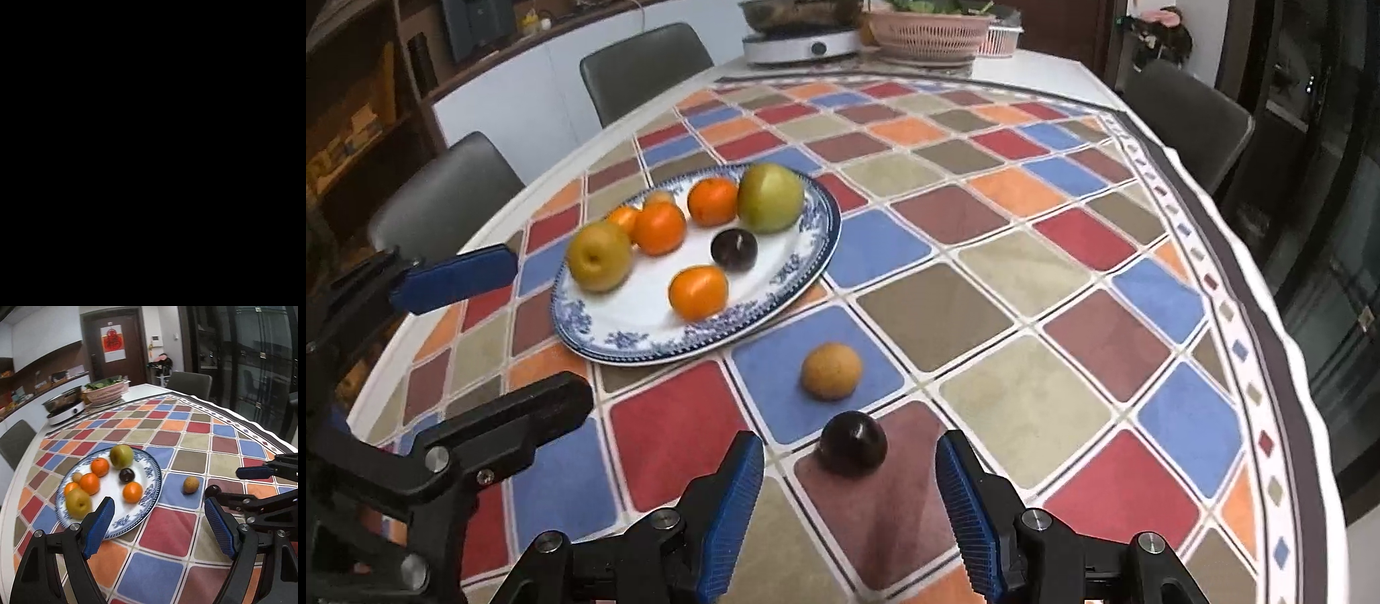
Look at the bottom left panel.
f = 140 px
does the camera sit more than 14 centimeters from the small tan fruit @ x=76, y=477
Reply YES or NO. YES
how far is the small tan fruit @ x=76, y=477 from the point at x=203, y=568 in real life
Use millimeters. 265 millimeters
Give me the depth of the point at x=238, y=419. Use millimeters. 400 millimeters
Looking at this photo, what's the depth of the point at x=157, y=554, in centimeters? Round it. 15 centimeters
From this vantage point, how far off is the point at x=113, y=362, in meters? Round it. 1.89 meters
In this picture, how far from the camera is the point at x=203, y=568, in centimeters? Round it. 12 centimeters
